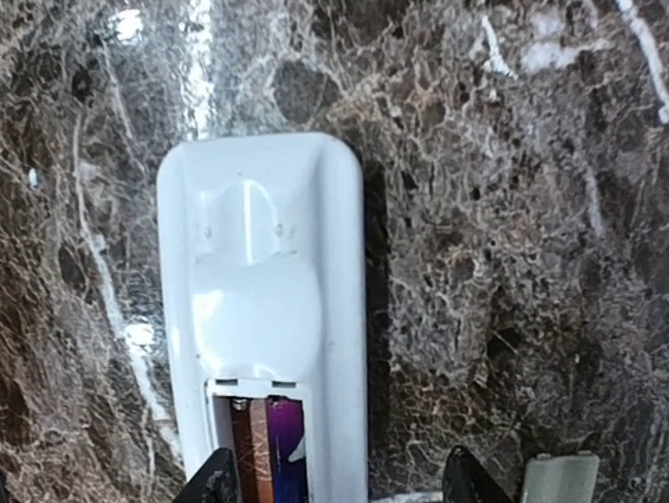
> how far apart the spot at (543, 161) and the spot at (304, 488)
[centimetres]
10.3 centimetres.
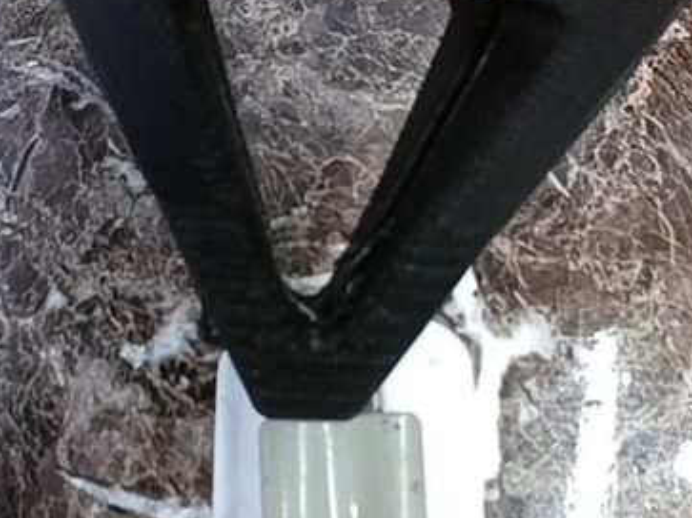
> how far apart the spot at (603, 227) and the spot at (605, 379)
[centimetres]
4.0 centimetres.
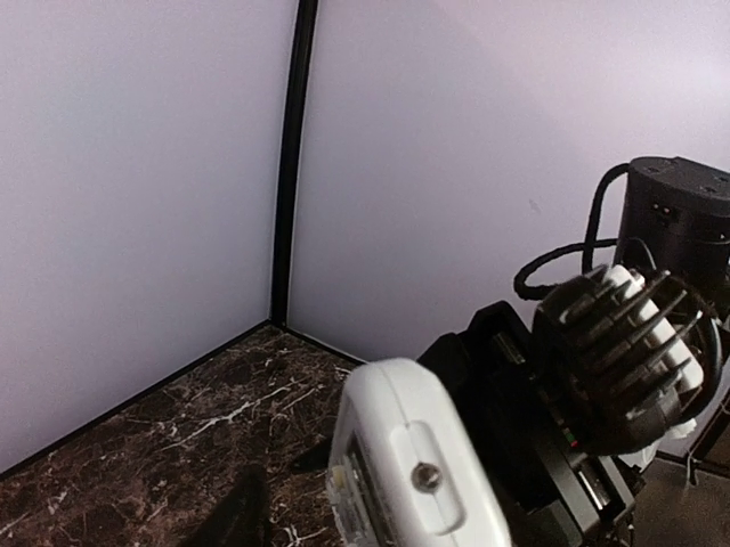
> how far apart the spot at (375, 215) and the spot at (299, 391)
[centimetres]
37.1 centimetres.
